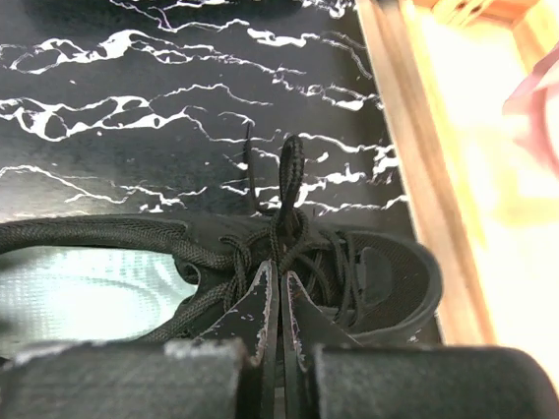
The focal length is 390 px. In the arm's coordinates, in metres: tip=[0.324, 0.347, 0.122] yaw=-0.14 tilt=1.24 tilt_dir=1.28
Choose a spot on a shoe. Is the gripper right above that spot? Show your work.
Shoe: pixel (45, 278)
Where the gripper would land: (215, 312)
Error right in the picture ≈ -0.086 m
Error up in the picture ≈ 0.003 m
Picture right, in the arm's axes = (cos(yaw), sin(yaw)) = (cos(-0.14), sin(-0.14)) = (0.990, -0.140)
Picture up, in the arm's axes = (-sin(yaw), cos(yaw)) = (0.140, 0.990)
Move = error right · picture right + error up · picture up = -0.086 · (0.990, -0.140) + 0.003 · (0.140, 0.990) = (-0.085, 0.015) m
Target = tip + move = (0.324, 0.347) + (-0.085, 0.015) = (0.239, 0.362) m
Distance to move = √((-0.085)² + 0.015²) = 0.086 m
Lined up (within 0.02 m)? 0.086 ≥ 0.02, so no
